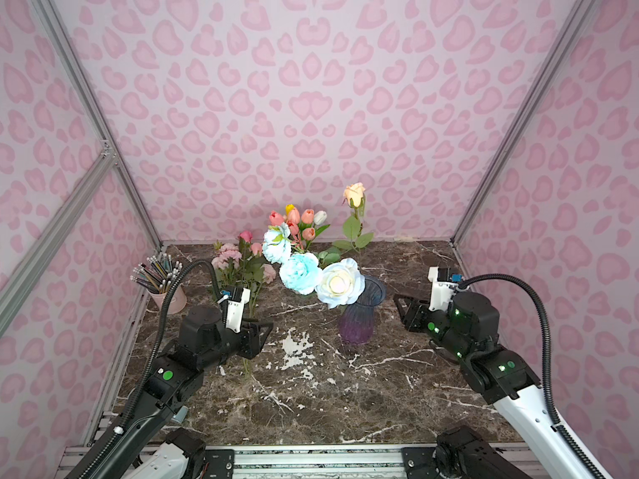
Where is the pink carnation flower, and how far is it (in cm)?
(230, 251), 107.9 cm
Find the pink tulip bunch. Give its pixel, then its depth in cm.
(304, 227), 83.3 cm
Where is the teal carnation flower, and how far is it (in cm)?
(301, 271), 55.4 cm
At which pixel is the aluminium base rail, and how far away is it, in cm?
(211, 475), 74.0 cm
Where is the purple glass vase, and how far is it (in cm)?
(358, 334), 95.7 cm
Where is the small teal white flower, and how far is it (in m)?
(277, 244), 0.524 m
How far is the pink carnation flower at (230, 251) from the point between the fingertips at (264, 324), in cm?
42.6
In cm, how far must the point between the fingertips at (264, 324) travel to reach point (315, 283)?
21.4
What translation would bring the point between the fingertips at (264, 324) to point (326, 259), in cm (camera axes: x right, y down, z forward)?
12.9, -14.6, -12.0
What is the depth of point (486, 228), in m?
1.097
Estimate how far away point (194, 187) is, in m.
1.084
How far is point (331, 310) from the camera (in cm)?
102.8
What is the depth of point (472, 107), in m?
0.893
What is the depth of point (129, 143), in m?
0.960
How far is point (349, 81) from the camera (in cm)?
84.4
